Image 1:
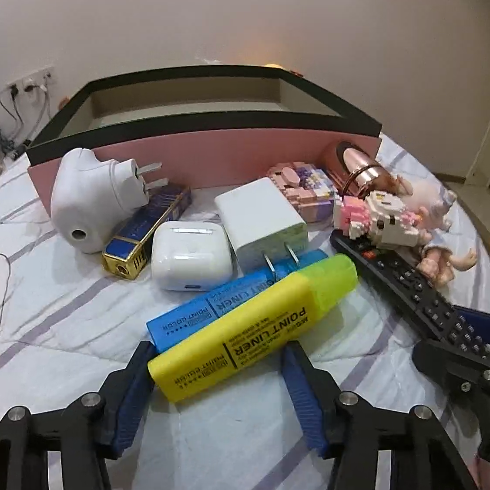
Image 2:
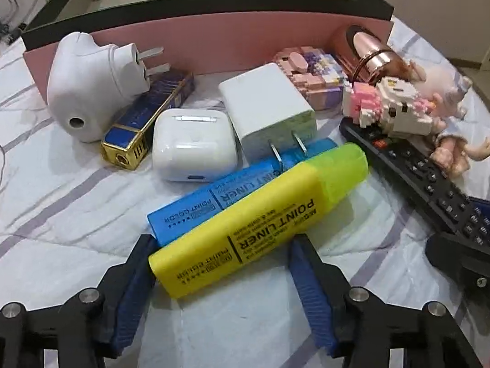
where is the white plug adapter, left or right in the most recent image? Left.
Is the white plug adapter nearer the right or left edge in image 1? Left.
